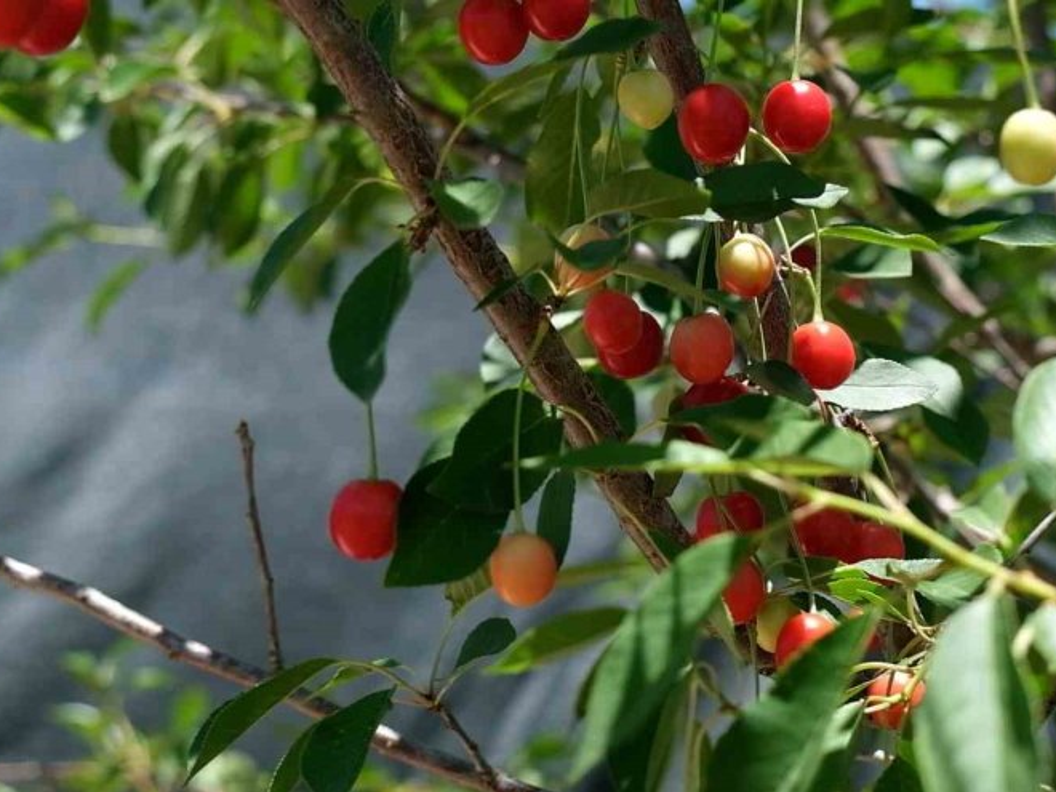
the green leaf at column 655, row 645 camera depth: 55.9 centimetres
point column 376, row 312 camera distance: 68.7 centimetres
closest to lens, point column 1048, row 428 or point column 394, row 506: Point column 1048, row 428
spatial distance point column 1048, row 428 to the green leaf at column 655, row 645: 10.7 centimetres
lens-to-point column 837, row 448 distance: 57.5 centimetres
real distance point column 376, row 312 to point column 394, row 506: 6.1 centimetres
